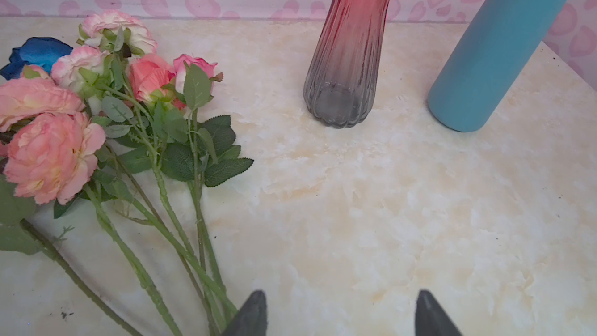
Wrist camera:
For someone standing behind the camera and facing the same way, is the deep blue bloom to their left or right of the blue vase?
Answer:
left
Suppose a haze effect is added that grows stronger toward the top of the picture; which of the blue vase or the pink rose at (50, 166) looks hazier?
Answer:
the blue vase
For a person facing the camera, which one is on their left, the blue vase or the pink rose at (50, 166)?
Answer:
the blue vase
If I slice the image with a vertical cut through the gripper, which piece, left or right, would contain the deep blue bloom?
Answer:
left
